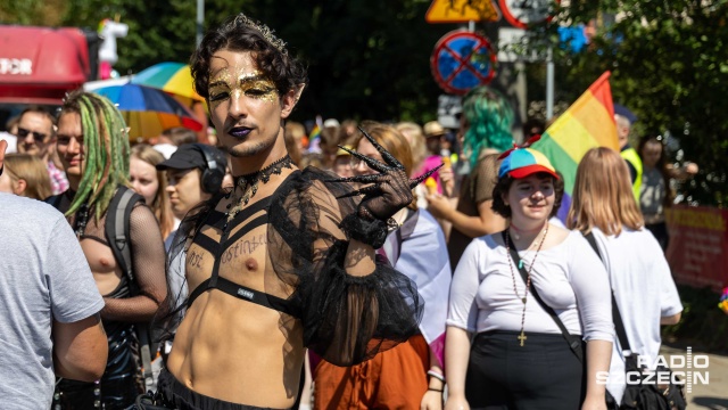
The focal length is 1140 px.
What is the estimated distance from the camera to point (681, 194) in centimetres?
1201

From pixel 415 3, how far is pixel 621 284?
605 inches

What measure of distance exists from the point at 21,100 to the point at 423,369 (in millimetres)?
10449

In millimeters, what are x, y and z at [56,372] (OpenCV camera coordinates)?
(-953, 520, 3547)

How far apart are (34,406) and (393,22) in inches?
874

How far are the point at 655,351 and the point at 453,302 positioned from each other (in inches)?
42.1

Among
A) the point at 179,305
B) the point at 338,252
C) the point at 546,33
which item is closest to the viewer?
the point at 338,252

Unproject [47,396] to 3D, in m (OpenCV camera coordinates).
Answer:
(-0.96, 0.58, 3.45)

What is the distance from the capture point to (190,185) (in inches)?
258

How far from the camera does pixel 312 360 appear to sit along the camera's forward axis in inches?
227

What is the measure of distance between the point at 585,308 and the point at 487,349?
467 mm

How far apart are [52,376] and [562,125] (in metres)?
4.60

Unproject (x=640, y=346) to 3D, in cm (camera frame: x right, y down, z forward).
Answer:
(131, 67, 542)

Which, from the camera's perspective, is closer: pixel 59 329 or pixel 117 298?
pixel 59 329

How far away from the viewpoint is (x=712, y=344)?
1025 centimetres

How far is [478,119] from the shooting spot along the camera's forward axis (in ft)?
25.7

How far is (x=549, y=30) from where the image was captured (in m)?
10.4

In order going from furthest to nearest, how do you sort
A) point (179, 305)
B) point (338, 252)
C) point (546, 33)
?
point (546, 33) > point (179, 305) > point (338, 252)

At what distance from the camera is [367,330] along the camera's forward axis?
329 cm

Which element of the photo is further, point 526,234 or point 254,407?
point 526,234

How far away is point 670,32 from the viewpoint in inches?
414

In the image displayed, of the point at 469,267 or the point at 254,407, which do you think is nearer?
the point at 254,407

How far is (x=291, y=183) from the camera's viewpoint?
11.4 ft
